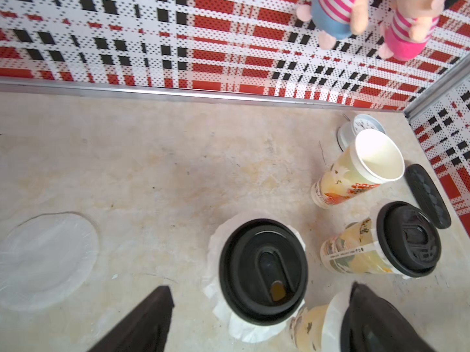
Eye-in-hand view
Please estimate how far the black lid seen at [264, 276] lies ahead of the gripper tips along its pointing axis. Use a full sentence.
In the gripper's forward direction, the gap from the tips to the black lid seen at [264, 276] measures 7.5 centimeters.

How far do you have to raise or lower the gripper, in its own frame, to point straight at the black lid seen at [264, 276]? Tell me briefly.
Move 8.1 centimeters down.

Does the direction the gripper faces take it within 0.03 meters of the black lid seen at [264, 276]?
no

